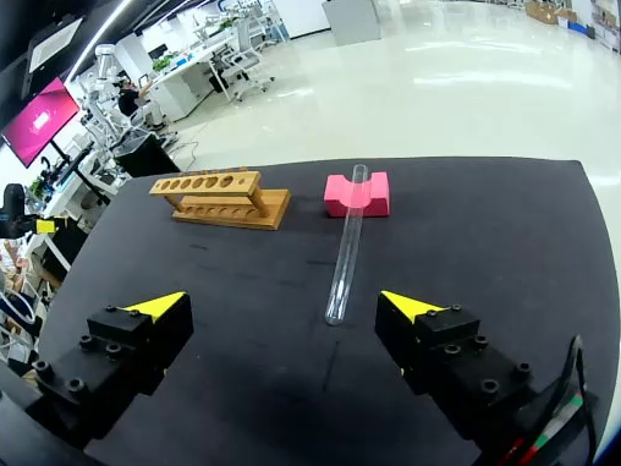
Prompt: Depth to the point at column 117, row 255, please. In metres, please.
Response: around 0.47 m

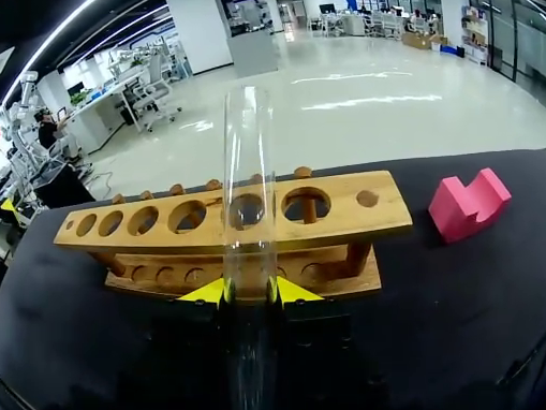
Prompt: Depth to the point at column 367, row 100, please. In metres, please.
Response: around 2.05 m

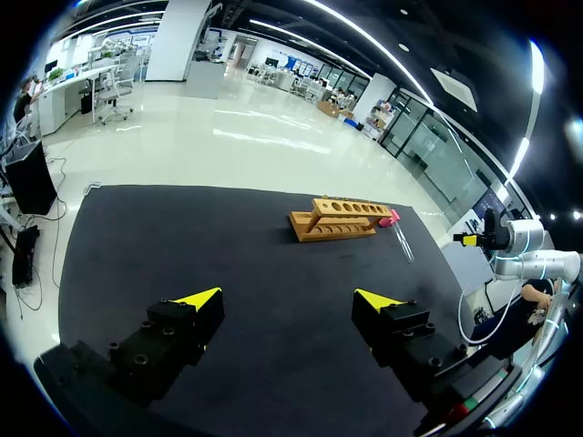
Prompt: Depth to the point at column 194, row 317, please. In metres, please.
Response: around 0.07 m

